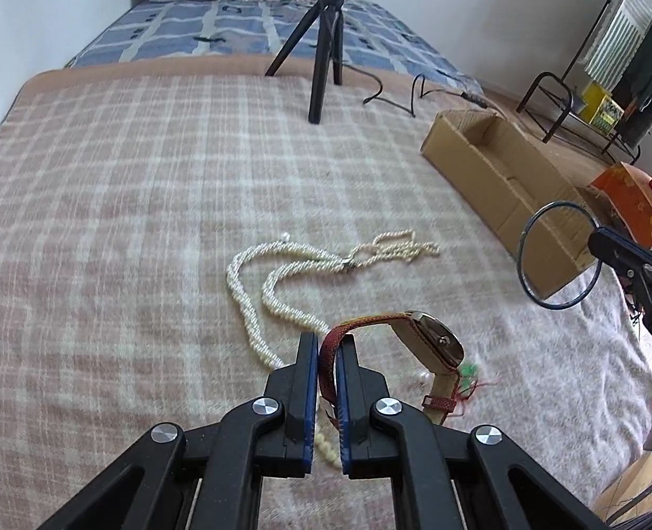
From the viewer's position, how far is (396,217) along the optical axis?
32.4cm

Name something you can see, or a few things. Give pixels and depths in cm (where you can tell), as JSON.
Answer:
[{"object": "orange box", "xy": [639, 207]}, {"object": "bangle", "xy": [531, 255]}, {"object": "open cardboard box", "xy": [497, 165]}, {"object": "white pearl necklace", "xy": [270, 287]}, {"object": "wristwatch", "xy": [434, 343], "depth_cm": 11.7}]

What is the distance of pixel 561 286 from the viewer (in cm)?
28.6

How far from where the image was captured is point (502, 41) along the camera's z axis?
142.6 centimetres

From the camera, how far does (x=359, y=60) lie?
59.9cm

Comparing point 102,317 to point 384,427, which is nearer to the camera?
point 384,427

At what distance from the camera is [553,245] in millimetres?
277

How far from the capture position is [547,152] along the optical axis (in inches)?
57.11

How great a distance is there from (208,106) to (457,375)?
39.7 cm

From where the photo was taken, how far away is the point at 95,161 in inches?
10.51

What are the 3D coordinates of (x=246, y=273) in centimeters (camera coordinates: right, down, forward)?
(-6.2, 0.7, 24.9)

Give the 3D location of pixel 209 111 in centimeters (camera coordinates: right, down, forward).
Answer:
(-14.4, -19.0, 35.2)

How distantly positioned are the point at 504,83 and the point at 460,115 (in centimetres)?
196.8

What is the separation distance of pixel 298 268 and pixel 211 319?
80 mm

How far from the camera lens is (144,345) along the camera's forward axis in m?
0.197

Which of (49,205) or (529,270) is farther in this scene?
(529,270)

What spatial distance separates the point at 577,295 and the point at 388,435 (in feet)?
1.384

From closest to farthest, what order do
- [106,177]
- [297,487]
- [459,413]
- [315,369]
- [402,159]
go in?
[315,369] < [297,487] < [459,413] < [106,177] < [402,159]
